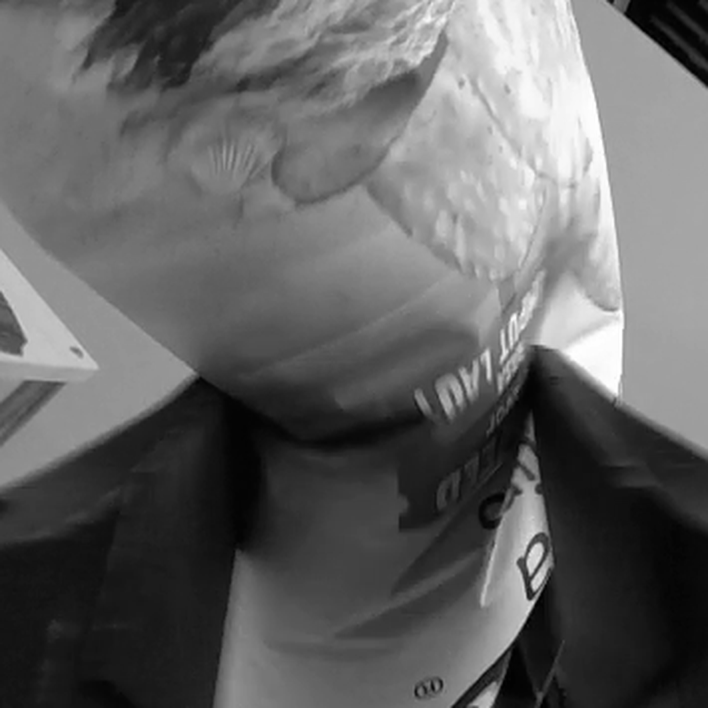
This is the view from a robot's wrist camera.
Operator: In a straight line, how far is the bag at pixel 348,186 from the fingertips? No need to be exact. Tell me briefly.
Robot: Right now, the bag at pixel 348,186 is 0.06 meters from the gripper tips.
